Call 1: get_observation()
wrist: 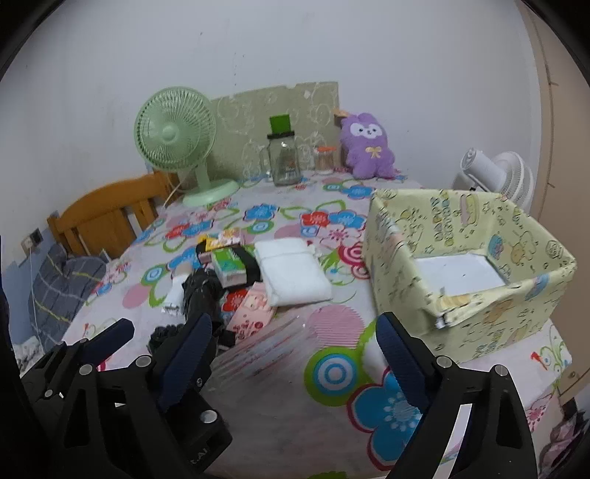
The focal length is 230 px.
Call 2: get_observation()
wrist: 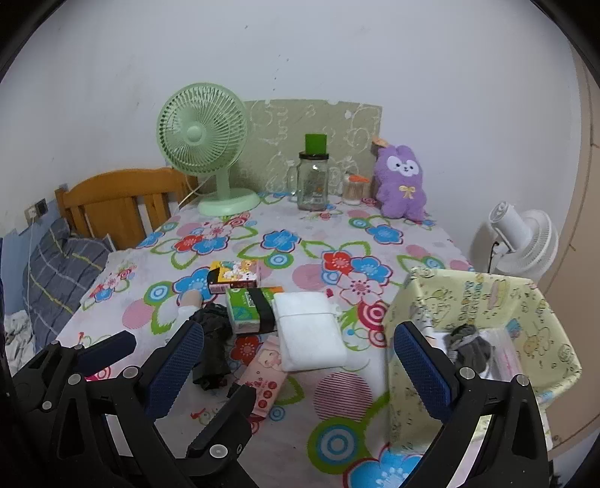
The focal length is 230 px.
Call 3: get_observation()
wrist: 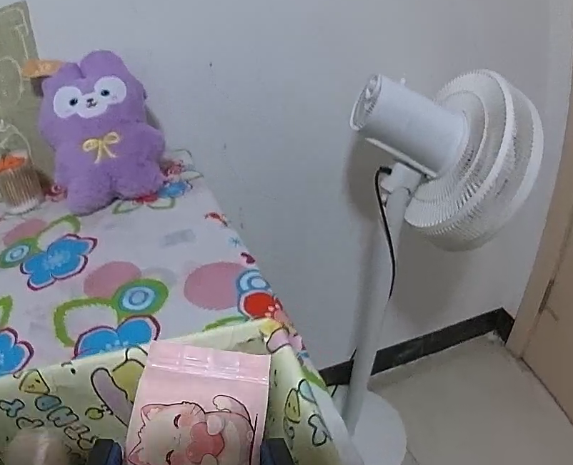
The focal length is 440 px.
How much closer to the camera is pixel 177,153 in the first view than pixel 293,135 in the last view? 27.8 centimetres.
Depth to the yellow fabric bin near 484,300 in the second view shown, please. 19.8 centimetres.
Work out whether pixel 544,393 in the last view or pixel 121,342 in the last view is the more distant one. Pixel 544,393 in the last view.
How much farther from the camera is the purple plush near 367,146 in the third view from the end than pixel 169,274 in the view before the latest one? 18.0 centimetres.
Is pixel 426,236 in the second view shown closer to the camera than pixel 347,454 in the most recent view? Nope.
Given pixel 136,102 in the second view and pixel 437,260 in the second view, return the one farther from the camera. Pixel 136,102 in the second view.
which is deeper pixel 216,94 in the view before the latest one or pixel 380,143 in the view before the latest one Pixel 380,143 in the view before the latest one.
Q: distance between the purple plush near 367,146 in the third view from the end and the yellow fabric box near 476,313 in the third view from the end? 54.2 centimetres.
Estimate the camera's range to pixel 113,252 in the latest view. 40.6 centimetres.
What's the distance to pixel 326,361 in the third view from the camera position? 102.1 centimetres.
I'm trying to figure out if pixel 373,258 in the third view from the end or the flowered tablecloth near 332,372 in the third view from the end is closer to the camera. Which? The flowered tablecloth near 332,372 in the third view from the end.
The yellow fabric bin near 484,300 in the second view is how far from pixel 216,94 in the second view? 55.3 centimetres.
